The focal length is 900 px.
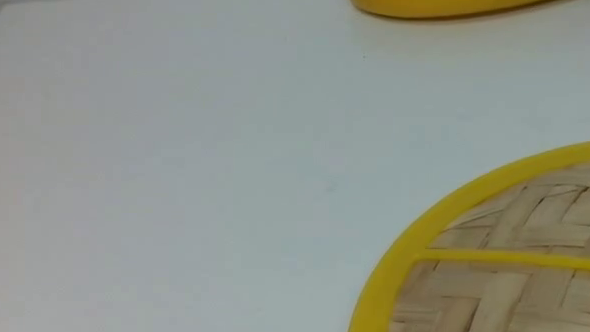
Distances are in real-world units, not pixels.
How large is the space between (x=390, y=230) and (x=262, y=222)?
6.1cm

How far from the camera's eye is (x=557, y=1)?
548 millimetres

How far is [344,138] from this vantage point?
0.465 m

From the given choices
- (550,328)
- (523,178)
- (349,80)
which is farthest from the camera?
(349,80)

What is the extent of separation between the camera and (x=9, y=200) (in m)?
0.476

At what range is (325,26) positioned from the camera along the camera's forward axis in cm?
57.4

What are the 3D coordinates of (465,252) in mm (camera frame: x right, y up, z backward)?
(69, -35, -360)

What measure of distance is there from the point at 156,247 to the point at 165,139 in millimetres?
94

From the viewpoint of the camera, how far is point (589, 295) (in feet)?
1.041

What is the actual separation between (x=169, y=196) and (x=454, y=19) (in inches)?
8.42

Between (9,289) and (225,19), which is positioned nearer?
(9,289)

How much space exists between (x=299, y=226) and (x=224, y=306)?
0.055 m

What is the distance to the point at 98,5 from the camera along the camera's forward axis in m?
0.659

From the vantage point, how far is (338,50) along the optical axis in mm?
546

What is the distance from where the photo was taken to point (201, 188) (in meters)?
0.452

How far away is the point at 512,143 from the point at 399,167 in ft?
0.187

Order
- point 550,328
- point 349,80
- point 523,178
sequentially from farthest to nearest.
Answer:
point 349,80 → point 523,178 → point 550,328

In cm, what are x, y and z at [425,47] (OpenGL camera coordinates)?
(7.6, 7.0, -52.9)

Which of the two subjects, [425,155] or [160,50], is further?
[160,50]

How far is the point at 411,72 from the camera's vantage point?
50.8 cm

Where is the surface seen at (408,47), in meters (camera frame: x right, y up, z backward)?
(0.067, 0.070, -0.533)

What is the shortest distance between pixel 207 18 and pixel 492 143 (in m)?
0.247
